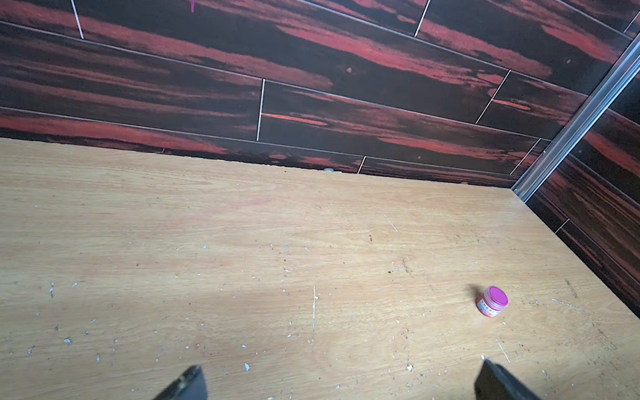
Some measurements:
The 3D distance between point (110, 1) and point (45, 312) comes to 0.33 metres.
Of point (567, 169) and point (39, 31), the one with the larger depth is point (567, 169).
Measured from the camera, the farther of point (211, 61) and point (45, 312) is point (211, 61).
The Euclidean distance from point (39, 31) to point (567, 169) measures 1.01 metres.
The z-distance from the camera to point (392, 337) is 0.35 metres.
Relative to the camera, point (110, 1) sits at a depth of 0.37 metres.
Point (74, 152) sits 0.45 metres from the camera.
